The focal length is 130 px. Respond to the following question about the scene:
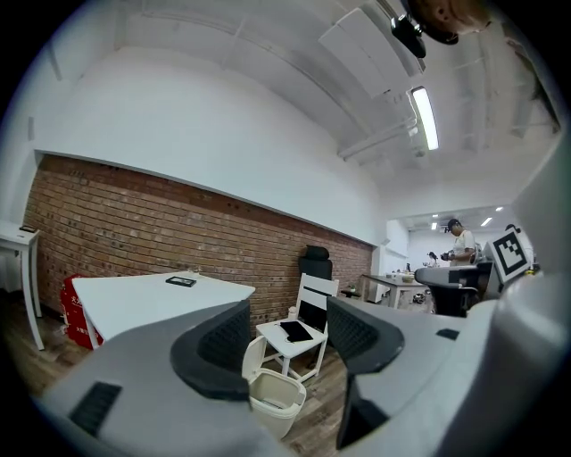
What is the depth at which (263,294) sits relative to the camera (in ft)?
4.141

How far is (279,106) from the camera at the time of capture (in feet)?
4.497

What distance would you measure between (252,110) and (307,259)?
5.845ft

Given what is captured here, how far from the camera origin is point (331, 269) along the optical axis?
1601 millimetres

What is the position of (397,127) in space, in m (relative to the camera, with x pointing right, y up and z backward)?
(1.412, 1.359, -1.205)

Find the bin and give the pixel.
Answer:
[279,399]

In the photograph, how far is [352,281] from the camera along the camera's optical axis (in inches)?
89.05

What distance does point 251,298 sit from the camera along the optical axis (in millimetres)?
1182

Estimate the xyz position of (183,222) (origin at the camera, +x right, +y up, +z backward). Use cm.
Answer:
(-83.9, 6.6, -90.6)

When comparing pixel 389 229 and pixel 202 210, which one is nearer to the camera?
pixel 202 210

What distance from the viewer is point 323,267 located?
1.547 metres

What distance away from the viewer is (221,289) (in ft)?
2.282

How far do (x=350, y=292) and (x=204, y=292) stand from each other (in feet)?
4.453

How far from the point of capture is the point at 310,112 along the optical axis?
1.617 meters

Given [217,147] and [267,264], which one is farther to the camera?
[267,264]

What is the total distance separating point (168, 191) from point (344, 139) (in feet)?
8.673

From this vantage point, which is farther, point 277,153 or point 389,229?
point 389,229

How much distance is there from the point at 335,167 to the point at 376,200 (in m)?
1.733
